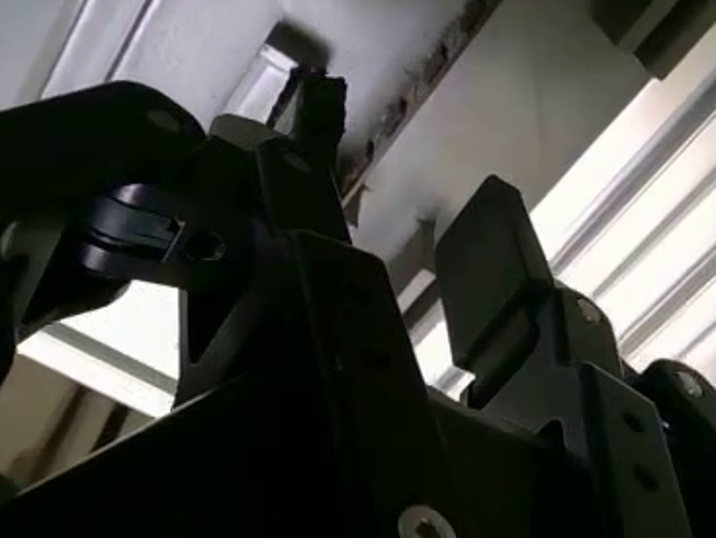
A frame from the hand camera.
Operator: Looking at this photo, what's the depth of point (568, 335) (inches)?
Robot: 4.3 in
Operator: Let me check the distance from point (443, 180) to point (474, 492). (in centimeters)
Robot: 14.6 cm
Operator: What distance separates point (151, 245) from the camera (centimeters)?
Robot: 10.0 cm
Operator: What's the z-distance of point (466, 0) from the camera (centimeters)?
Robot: 18.9 cm
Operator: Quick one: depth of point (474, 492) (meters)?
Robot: 0.081 m
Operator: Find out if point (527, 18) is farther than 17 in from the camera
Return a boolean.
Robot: false
